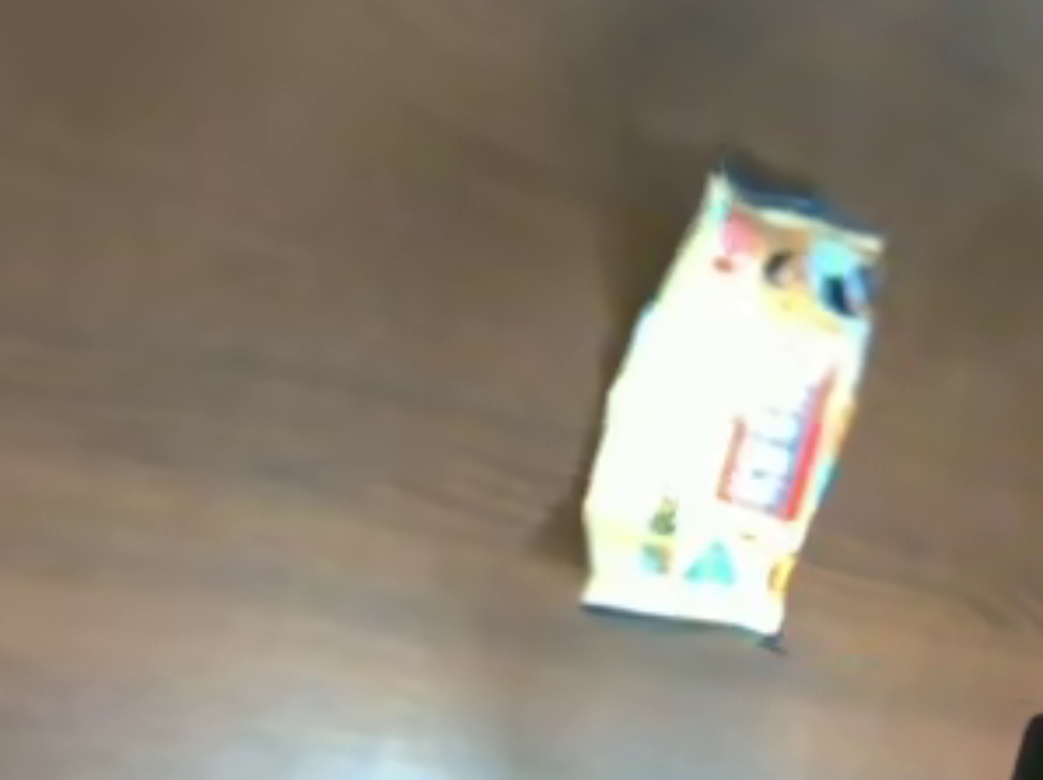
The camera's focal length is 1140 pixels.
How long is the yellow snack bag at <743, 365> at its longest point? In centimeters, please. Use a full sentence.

The real-world length of the yellow snack bag at <743, 365> comes to approximately 21.1 centimeters.

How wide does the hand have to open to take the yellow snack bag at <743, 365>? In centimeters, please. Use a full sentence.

The estimated width of the yellow snack bag at <743, 365> is 11.8 centimeters.

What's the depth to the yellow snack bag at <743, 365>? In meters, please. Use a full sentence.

The yellow snack bag at <743, 365> is at a depth of 0.542 meters.

